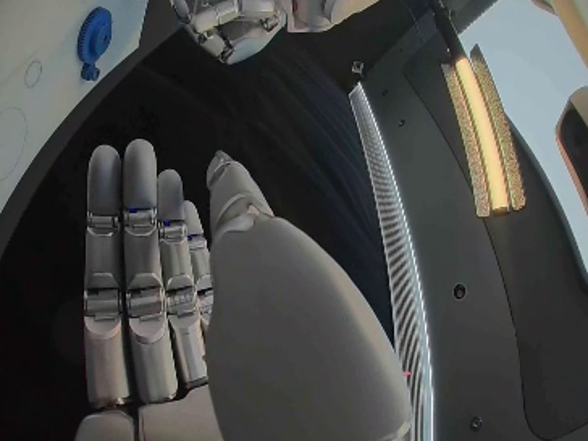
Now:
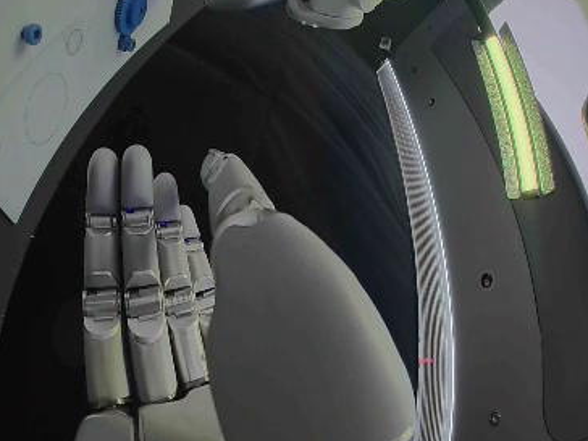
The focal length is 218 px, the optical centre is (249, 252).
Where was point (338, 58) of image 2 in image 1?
[311, 82]
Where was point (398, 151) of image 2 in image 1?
[369, 171]
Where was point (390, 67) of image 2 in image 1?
[361, 89]
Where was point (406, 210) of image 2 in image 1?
[378, 229]
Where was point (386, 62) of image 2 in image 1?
[358, 85]
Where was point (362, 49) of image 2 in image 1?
[335, 73]
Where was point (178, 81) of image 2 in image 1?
[149, 106]
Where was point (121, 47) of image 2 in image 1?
[85, 76]
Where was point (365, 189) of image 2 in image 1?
[337, 211]
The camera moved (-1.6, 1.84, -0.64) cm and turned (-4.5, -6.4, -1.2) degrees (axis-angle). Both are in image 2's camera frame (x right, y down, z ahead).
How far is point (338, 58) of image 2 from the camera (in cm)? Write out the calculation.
Match in image 1: (311, 82)
Lens distortion: too large to triangulate
Estimated depth ≈ 174.6 cm
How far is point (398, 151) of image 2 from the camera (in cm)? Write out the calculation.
Match in image 1: (369, 171)
Lens distortion: too large to triangulate
Estimated depth ≈ 172.7 cm
